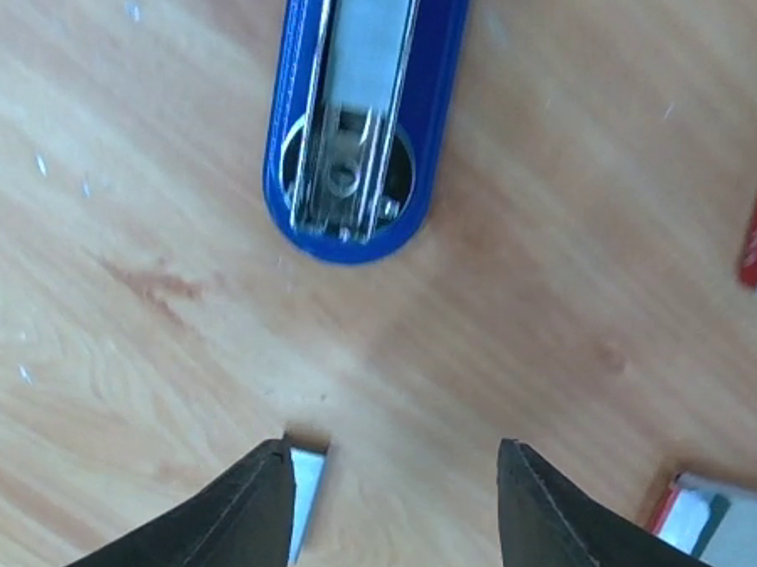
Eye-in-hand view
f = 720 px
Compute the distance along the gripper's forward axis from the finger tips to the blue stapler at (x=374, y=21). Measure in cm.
Something like 5.3 cm.
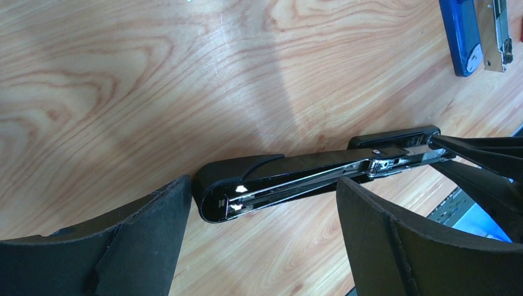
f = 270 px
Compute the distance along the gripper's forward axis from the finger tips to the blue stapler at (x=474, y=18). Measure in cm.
Something like 14.9 cm.
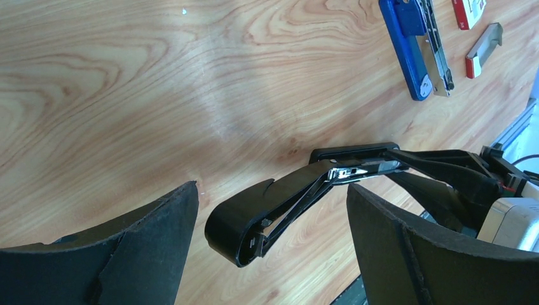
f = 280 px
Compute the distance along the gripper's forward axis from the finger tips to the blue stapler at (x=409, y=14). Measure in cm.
Something like 17.0 cm.
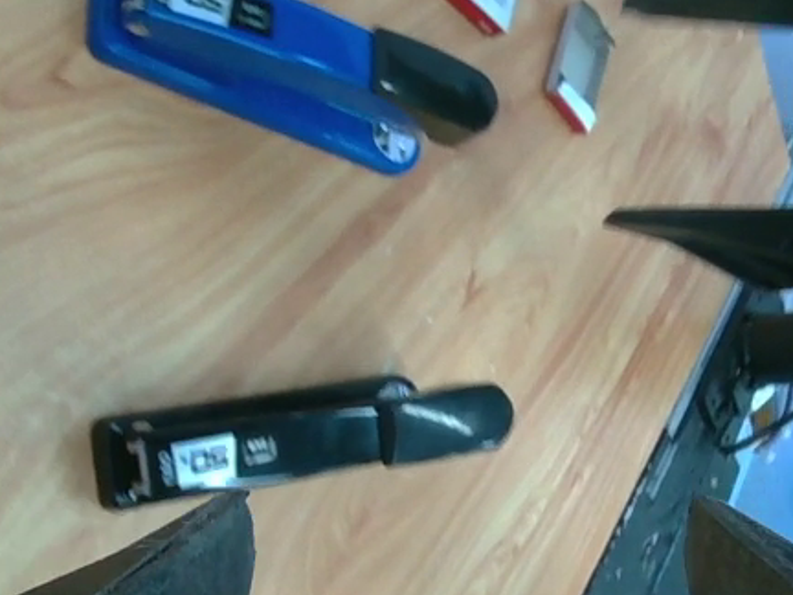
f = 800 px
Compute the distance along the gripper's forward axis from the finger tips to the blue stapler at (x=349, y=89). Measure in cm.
Something like 19.7 cm.
